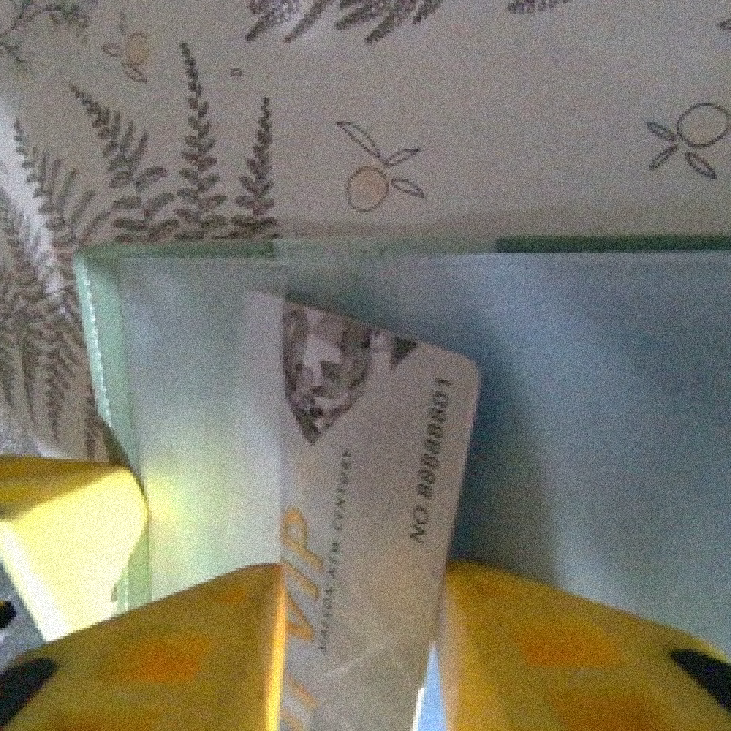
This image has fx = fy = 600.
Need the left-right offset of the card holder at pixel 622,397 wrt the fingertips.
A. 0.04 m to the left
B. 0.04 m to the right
B. 0.04 m to the right
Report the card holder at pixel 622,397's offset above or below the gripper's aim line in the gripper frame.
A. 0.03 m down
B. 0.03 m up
B. 0.03 m up
